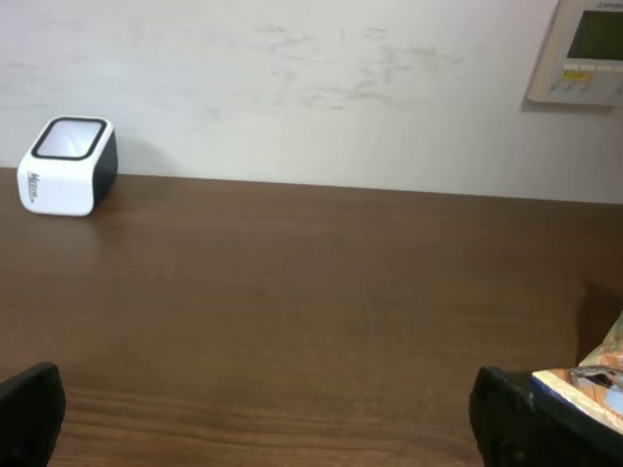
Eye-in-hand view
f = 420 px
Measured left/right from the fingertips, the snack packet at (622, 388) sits 9.3 inches right.
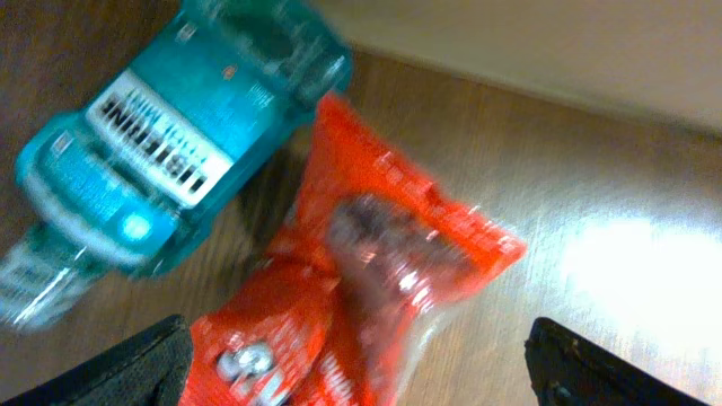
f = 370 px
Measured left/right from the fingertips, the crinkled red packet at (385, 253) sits 0.4 inches right.
